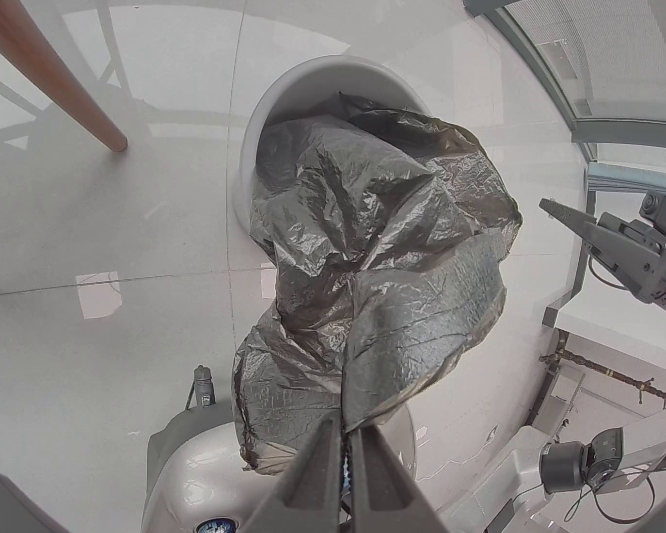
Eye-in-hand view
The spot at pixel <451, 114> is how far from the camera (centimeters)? 57.3 cm
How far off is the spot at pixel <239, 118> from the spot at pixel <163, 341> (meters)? 0.366 m
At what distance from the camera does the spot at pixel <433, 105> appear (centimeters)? 53.8 cm
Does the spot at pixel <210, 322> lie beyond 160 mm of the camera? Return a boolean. True
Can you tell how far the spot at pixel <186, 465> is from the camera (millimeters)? 189 mm
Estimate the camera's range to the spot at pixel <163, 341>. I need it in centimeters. 34.0 cm
